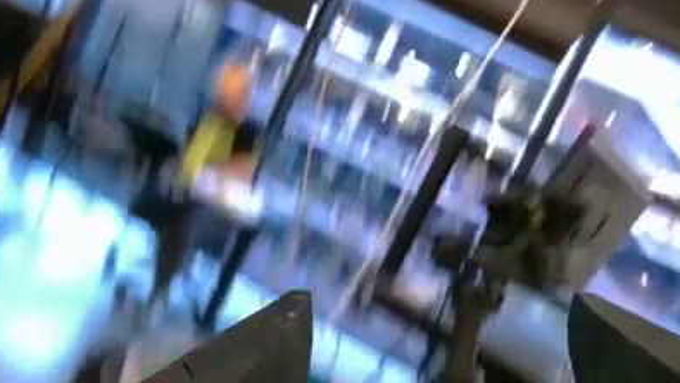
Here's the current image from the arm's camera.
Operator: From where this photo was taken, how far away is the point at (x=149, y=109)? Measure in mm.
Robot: approx. 2899 mm
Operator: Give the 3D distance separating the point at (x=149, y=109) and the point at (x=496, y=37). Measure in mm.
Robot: approx. 1742 mm
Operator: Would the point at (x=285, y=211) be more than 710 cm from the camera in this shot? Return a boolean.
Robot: false
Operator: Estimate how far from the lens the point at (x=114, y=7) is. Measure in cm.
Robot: approx. 292.4 cm
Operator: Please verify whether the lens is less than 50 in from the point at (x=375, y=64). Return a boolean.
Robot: false
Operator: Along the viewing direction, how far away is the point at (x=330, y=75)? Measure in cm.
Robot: approx. 280.5 cm
